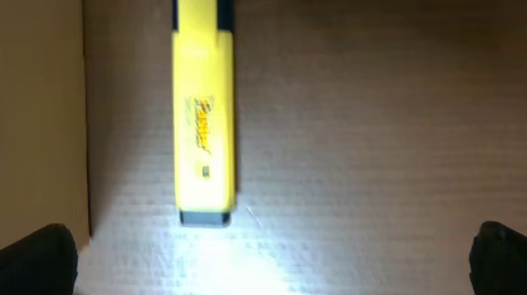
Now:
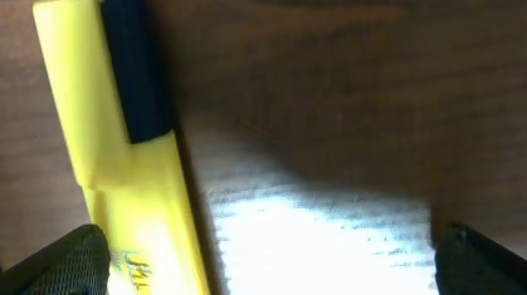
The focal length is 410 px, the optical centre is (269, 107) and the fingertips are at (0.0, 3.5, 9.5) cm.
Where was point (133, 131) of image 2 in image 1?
[220, 22]
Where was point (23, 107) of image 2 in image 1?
[132, 13]
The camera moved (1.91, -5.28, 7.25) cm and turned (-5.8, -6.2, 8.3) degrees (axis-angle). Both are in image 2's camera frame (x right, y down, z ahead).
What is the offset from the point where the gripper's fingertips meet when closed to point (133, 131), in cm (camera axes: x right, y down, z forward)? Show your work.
Same point in image 1: (220, 22)
Lens distortion: small
With the camera's turn undone = (220, 22) rotated by (5.8, 6.2, -8.3) degrees = (249, -16)
Disparity in y = -16 − 131 = -147 px
Pixels from centre = -16 − 107 = -123 px
Depth = (focal length × move down − pixels from centre × move ahead) / disparity = (410 × (-5.28) − (-123) × 7.25) / (-147) = (-2164.8 − (-891.75)) / (-147) = -1273.05 / (-147) = 8.7 cm
Right of the camera = (x − centre x) × depth / focal length = (133 − 269) × 8.7 / 410 = -2.9 cm
Down from the camera = (y − centre y) × depth / focal length = (131 − 107) × 8.7 / 410 = 0.5 cm
From the fingertips = (right, down, depth) − fingertips = (-2.9, 0.5, 8.7) − (0.0, 3.5, 9.5) = (-2.9, -3.0, -0.8) cm
Between the fingers? no
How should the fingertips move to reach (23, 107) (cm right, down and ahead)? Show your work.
Same point in image 1: (132, 13)
Lens distortion: small
With the camera's turn undone = (132, 13) rotated by (5.8, 6.2, -8.3) degrees = (162, -10)
Disparity in x = 162 − 23 = 139 px
Pixels from centre = 162 − 269 = -107 px
Depth = (focal length × move right − pixels from centre × move ahead) / disparity = (410 × 1.91 − (-107) × 7.25) / 139 = (783.1 − (-775.75)) / 139 = 1558.85 / 139 = 11.2 cm
Right of the camera = (x − centre x) × depth / focal length = (23 − 269) × 11.2 / 410 = -6.7 cm
Down from the camera = (y − centre y) × depth / focal length = (107 − 107) × 11.2 / 410 = 0.0 cm
From the fingertips = (right, down, depth) − fingertips = (-6.7, 0.0, 11.2) − (0.0, 3.5, 9.5) = (-6.7, -3.5, 1.7) cm
Between the fingers? no
